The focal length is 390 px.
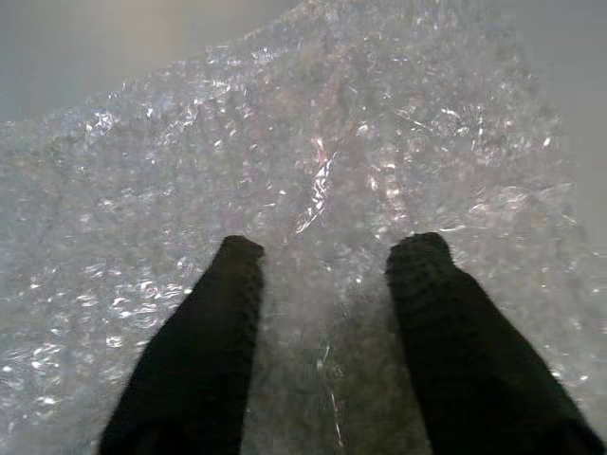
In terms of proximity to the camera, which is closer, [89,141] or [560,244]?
[560,244]

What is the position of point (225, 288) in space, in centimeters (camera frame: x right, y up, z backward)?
(-1.6, -1.3, -7.6)

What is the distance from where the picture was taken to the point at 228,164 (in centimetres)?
11.8

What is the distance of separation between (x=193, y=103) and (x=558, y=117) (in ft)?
0.365

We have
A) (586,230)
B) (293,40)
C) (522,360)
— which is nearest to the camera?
(522,360)

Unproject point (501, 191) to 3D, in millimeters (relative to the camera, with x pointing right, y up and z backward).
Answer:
(52, 9, -102)

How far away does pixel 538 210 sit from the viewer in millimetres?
96

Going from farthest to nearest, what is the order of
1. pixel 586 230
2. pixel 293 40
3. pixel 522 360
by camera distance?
1. pixel 293 40
2. pixel 586 230
3. pixel 522 360

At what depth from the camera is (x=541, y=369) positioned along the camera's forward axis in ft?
0.205

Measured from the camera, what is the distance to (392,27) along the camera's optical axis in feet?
0.410

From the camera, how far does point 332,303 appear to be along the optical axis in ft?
0.312

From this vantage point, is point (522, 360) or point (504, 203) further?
point (504, 203)

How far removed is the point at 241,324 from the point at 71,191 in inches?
3.40

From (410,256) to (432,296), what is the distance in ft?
0.046

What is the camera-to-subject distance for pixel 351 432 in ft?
0.273

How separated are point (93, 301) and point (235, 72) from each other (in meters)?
0.084

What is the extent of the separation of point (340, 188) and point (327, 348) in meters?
0.049

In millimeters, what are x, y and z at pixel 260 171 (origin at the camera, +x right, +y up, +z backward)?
(-14, 16, -119)

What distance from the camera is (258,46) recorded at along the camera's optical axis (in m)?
0.130

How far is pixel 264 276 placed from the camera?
0.101 meters

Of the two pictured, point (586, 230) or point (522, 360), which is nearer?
point (522, 360)

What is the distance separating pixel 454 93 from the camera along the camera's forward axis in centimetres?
11.4
